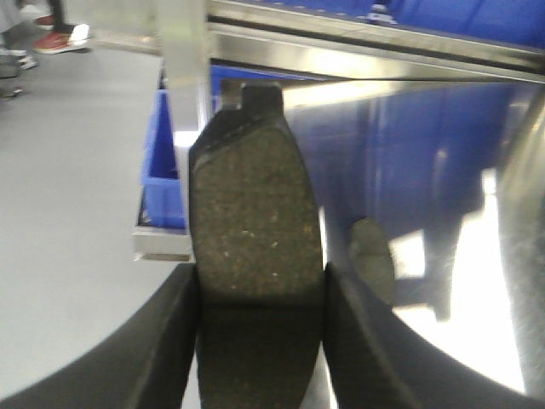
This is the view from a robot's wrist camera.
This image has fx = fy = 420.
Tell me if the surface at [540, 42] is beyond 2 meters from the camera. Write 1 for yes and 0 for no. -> 0
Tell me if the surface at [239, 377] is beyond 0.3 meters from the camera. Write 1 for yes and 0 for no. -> 0
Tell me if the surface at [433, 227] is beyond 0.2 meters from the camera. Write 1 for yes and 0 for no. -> 1
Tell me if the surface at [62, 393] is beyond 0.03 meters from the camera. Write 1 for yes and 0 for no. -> 1
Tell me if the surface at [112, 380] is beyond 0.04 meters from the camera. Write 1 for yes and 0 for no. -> 1
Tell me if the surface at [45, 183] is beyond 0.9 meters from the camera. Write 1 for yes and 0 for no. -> 1
